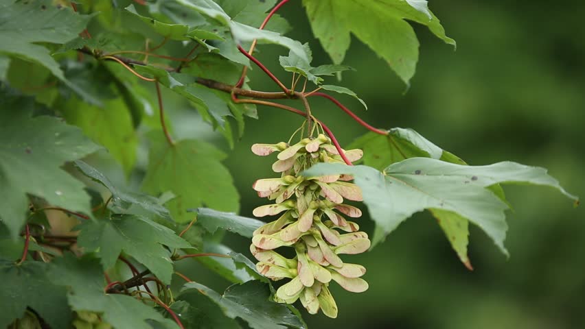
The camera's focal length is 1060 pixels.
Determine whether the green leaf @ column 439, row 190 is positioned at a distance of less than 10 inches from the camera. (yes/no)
no
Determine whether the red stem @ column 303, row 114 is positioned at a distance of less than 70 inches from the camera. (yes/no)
yes
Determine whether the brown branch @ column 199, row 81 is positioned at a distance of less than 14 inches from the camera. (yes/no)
no
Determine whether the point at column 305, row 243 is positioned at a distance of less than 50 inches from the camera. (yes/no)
yes
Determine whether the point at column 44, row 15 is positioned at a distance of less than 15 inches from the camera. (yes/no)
no
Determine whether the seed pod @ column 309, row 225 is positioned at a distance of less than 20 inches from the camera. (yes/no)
no
